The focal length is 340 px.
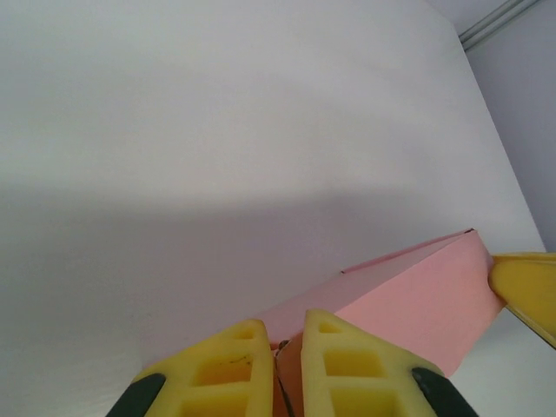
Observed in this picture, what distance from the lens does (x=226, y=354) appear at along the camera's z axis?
71 mm

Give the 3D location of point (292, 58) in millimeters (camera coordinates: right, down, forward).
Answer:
(15, -135, 306)

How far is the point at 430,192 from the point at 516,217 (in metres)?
0.27

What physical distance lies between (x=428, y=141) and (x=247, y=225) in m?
0.32

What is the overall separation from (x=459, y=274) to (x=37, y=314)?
182 millimetres

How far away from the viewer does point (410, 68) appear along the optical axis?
48.0 cm

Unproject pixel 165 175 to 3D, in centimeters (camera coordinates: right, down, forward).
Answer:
(-6.2, -1.8, 19.1)

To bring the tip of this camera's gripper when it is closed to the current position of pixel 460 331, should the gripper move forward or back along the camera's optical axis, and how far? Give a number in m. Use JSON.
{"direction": "forward", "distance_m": 0.050}

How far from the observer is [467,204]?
0.45 meters

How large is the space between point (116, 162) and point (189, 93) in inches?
2.87

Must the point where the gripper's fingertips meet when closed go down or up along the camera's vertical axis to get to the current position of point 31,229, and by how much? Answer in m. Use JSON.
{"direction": "up", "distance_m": 0.025}

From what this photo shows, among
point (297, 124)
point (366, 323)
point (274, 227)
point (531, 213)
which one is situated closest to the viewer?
point (366, 323)

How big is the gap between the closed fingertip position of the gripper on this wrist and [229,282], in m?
0.10

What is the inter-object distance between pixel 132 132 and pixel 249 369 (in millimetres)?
157

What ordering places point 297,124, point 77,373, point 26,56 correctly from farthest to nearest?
point 297,124 > point 26,56 > point 77,373

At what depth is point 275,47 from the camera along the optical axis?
11.64 inches

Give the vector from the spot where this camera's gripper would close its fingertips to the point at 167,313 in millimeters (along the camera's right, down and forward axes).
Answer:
(-55, 17, 74)

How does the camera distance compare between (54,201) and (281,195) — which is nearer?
(54,201)

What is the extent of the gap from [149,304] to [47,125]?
0.323 feet

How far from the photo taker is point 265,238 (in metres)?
0.22

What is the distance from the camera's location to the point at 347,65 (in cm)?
36.6

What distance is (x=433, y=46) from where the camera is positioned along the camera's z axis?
586 millimetres

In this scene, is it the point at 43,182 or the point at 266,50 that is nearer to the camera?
the point at 43,182

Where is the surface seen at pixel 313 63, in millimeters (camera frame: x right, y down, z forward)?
(36, -138, 325)

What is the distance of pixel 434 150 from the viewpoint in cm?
43.7

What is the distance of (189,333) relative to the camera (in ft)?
0.56

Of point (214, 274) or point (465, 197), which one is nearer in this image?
point (214, 274)
